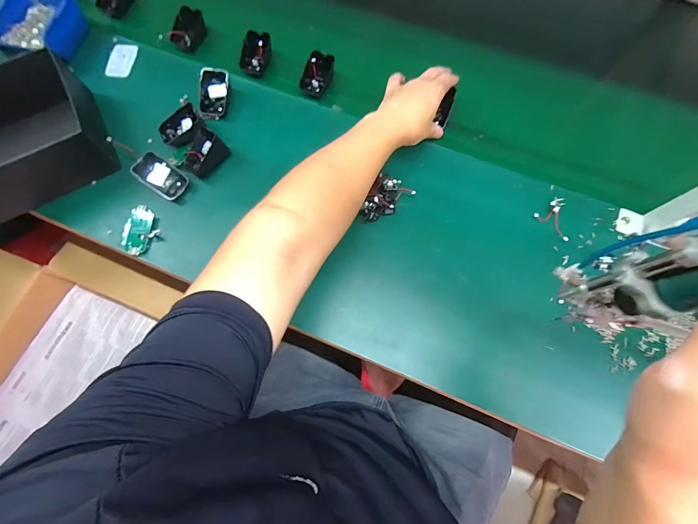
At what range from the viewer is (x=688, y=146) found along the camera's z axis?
0.79 meters

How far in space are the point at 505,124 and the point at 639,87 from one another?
0.36m

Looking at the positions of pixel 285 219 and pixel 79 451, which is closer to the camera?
pixel 79 451

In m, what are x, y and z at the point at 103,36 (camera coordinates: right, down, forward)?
(-0.453, -0.417, 0.608)

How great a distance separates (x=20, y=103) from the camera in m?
0.53

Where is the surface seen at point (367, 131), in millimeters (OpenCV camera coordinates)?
(22, -159, 401)

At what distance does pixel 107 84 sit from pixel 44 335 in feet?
1.55

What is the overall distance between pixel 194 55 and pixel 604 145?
1.07 metres

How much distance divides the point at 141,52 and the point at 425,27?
2.867 feet

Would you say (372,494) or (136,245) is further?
(136,245)

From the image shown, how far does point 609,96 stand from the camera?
890mm

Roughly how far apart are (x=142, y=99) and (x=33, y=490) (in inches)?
23.67

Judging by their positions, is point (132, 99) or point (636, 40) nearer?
point (132, 99)

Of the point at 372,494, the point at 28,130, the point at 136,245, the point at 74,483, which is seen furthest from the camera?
the point at 28,130

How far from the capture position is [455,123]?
118.8cm

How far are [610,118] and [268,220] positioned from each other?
1061mm

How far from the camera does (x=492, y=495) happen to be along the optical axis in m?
0.47

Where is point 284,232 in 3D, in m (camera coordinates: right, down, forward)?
(-0.061, -0.028, 0.309)

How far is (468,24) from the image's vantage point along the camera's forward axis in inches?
39.90

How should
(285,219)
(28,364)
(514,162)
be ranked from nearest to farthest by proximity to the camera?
(285,219), (28,364), (514,162)

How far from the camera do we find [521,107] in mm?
1071

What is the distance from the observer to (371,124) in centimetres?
40.9

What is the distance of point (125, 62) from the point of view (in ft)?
1.87
